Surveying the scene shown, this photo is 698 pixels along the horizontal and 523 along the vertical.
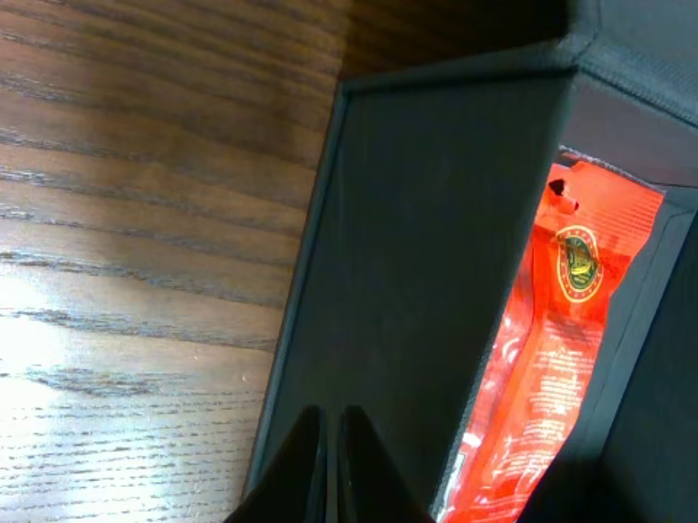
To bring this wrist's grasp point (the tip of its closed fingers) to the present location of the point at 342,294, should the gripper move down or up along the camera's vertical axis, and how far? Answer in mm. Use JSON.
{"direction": "up", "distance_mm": 25}

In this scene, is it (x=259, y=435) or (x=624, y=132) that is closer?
(x=624, y=132)

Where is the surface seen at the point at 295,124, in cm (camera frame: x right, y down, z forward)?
(-1.6, -4.1, 13.9)

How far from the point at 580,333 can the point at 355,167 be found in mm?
101

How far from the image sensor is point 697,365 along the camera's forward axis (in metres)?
0.223

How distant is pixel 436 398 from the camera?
3.61 inches

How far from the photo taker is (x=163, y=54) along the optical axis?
4.67 inches

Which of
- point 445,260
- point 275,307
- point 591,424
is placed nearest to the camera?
point 445,260

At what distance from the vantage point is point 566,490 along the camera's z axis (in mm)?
255

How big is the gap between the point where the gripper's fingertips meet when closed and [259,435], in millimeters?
76

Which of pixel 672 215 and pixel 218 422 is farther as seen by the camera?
pixel 672 215

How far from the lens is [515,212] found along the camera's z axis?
82 mm

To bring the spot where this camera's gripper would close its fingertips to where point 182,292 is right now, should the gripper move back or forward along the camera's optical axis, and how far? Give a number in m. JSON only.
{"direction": "forward", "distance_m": 0.042}

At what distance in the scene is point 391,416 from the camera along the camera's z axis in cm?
10.3

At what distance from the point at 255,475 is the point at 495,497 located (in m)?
0.085

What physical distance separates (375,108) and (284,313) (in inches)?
2.77

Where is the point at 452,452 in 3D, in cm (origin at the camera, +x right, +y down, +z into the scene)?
(1.9, 3.6, 8.8)

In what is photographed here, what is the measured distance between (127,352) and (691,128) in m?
0.148

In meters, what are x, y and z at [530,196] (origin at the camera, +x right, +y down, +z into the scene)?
(0.030, -0.011, 0.080)

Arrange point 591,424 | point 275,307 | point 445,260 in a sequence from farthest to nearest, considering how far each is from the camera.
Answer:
1. point 591,424
2. point 275,307
3. point 445,260

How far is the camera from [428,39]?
0.151m

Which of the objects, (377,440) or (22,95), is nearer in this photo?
(377,440)

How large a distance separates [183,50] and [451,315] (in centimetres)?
9.5

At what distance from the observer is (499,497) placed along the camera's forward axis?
0.168 meters

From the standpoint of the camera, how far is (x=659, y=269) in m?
0.237

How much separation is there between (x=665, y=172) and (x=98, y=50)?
16.3 centimetres

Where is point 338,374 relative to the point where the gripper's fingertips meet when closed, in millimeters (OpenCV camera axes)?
(2, -4, 29)
